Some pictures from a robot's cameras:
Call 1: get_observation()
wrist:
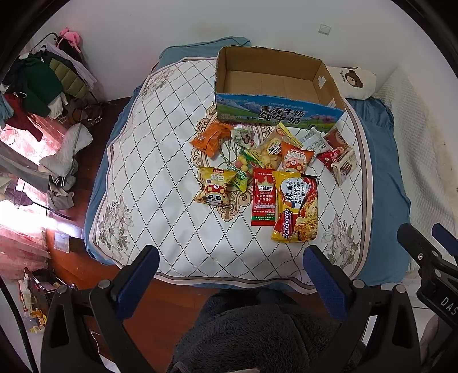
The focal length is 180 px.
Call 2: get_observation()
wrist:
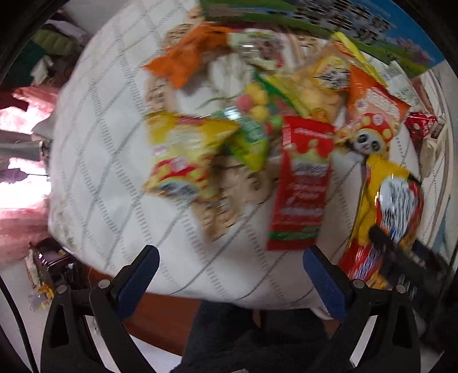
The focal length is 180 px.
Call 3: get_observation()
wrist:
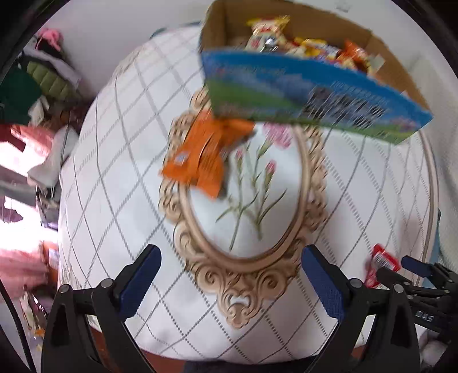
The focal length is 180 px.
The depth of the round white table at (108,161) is 22 centimetres.
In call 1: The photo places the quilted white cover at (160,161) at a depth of 42 centimetres.
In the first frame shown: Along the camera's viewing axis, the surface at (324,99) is 42 centimetres out.
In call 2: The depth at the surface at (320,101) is 13 centimetres.
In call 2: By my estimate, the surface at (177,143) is 13 centimetres from the camera.
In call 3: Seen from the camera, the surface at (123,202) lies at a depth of 21 centimetres.
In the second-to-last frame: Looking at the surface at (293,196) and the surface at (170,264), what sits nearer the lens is the surface at (293,196).
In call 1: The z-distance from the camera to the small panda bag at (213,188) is 38 centimetres.
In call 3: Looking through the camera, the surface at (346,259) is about 17 centimetres away.
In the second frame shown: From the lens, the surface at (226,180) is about 16 centimetres away.
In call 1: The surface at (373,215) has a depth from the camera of 41 centimetres.
